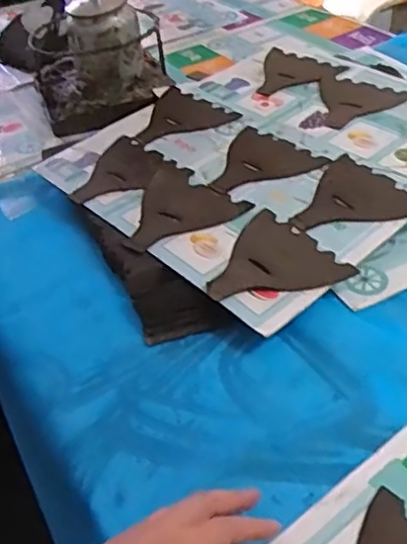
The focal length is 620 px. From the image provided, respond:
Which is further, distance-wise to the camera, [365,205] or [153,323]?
[365,205]

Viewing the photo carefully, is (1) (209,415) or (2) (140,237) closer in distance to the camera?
(1) (209,415)

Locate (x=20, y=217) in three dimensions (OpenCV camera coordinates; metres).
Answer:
(-0.209, -0.063, 0.696)

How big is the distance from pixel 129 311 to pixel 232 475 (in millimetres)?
182

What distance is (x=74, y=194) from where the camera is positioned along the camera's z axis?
0.685 meters

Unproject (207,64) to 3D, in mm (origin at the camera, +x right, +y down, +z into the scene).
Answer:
(7, -335, 974)

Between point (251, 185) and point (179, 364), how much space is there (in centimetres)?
23.6

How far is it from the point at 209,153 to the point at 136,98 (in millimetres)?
175

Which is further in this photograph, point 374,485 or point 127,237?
point 127,237

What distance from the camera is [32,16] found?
98.6cm

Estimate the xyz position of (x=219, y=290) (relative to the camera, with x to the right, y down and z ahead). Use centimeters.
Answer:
(1.4, 1.6, 55.9)

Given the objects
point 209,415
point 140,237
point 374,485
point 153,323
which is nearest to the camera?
point 374,485

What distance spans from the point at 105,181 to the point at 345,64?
1.350ft

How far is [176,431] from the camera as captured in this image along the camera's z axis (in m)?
0.488

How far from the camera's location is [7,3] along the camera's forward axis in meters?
1.181

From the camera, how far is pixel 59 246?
644 mm

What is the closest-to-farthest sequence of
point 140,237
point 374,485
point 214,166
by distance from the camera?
1. point 374,485
2. point 140,237
3. point 214,166

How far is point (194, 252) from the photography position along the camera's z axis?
60.3 cm

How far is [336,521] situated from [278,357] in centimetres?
14.3

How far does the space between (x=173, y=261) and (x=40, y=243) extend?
0.157 m

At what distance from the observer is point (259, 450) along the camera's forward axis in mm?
470

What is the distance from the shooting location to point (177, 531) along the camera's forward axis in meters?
0.360

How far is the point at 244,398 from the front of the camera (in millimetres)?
508
